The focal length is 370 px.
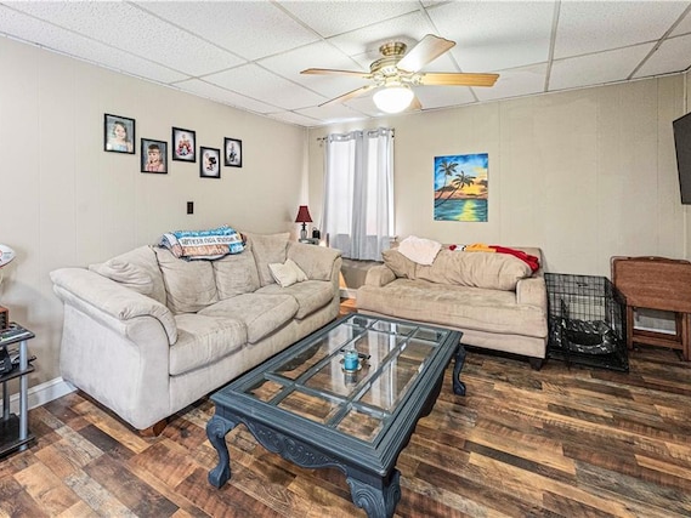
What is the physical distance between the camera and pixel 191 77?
9.89ft

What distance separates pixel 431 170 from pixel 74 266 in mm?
3603

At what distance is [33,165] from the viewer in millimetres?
2363

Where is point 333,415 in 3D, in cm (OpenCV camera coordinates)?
(-5, 65, 154)

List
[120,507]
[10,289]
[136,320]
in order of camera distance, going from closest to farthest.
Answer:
[120,507], [136,320], [10,289]

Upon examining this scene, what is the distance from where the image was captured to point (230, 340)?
7.92ft

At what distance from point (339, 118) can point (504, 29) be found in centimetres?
250

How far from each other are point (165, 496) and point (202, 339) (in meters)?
0.84

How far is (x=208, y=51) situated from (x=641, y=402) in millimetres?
3707

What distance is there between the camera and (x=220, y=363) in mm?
2419

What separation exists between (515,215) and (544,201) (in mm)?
293

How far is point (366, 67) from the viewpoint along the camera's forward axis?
2875 mm

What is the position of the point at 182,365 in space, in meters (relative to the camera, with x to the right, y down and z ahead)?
(-0.95, 0.62, 2.13)

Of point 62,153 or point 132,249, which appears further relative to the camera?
point 132,249

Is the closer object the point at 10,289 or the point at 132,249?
the point at 10,289

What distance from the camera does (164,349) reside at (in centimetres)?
206

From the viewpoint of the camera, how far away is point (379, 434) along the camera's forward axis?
139cm

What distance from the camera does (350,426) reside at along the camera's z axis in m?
1.47

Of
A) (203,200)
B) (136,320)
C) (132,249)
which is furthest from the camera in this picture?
(203,200)

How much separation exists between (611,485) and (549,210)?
2723 mm

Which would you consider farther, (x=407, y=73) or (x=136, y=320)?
(x=407, y=73)

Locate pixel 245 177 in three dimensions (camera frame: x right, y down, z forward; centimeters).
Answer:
(-113, -92, 416)

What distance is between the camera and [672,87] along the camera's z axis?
10.8 feet
